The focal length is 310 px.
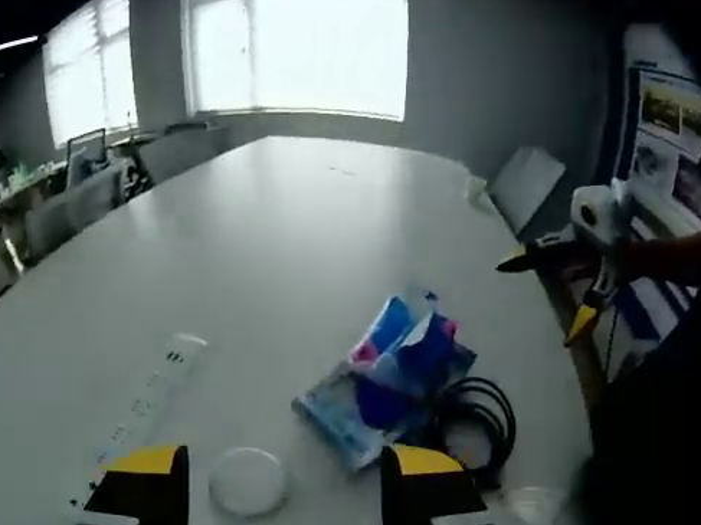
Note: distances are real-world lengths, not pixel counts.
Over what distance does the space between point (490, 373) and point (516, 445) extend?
106 mm

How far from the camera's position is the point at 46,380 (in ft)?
0.880

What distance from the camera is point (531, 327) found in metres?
0.438

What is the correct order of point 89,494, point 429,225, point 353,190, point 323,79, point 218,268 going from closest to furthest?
point 89,494 → point 218,268 → point 429,225 → point 353,190 → point 323,79

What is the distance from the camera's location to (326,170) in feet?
3.170

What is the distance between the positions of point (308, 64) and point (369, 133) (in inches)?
27.39

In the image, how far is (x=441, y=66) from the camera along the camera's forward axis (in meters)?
1.637

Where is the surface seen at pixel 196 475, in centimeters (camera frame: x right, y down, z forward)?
(-15.1, 21.4, 22.5)

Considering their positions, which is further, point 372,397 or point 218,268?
point 218,268

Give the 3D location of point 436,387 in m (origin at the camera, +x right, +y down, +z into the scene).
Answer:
(0.102, 0.137, 0.318)

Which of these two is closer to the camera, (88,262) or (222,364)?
(222,364)

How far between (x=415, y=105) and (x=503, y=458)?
6.657 ft

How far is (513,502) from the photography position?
21.6 centimetres

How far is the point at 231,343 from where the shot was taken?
1.235 ft

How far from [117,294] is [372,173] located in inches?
31.64

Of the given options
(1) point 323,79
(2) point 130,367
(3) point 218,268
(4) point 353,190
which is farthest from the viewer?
(1) point 323,79

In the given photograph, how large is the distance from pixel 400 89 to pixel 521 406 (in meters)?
2.132

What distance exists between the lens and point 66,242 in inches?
23.79

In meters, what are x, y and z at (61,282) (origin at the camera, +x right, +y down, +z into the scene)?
(-0.649, 0.018, 0.463)

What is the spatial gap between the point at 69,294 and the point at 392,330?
632 mm

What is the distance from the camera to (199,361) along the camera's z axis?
0.346m

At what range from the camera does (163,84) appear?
2034 mm
